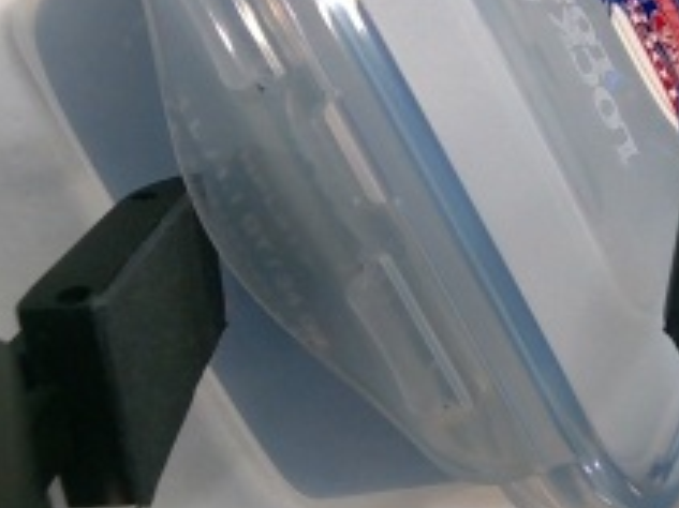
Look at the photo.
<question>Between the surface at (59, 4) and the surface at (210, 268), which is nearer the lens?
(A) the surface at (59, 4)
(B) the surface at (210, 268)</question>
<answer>B</answer>
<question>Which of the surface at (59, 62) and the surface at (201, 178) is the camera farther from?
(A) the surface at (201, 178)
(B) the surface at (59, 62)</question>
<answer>B</answer>
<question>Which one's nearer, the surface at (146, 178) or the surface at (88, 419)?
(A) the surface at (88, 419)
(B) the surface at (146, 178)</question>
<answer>A</answer>
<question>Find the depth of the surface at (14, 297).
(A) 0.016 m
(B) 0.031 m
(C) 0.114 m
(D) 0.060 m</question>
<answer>C</answer>
